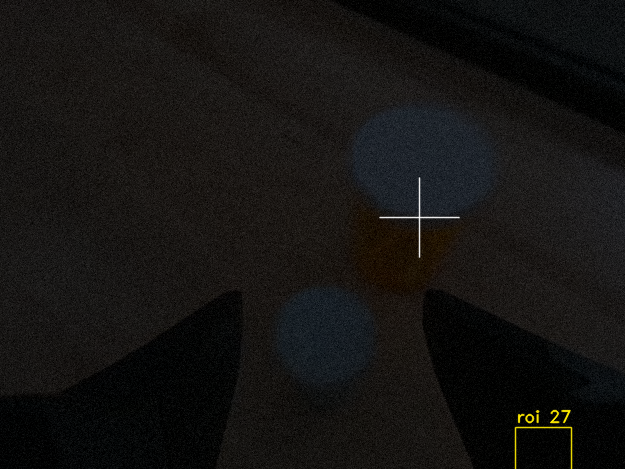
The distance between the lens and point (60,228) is 19.8 cm.
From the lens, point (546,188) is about 19.9 cm away.
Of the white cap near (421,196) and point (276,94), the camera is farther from point (276,94).
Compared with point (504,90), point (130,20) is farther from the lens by 4.8 cm.
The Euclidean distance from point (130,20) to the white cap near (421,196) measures 25.6 cm.
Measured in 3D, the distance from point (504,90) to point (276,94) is 12.5 cm.
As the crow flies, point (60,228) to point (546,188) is 23.2 cm.
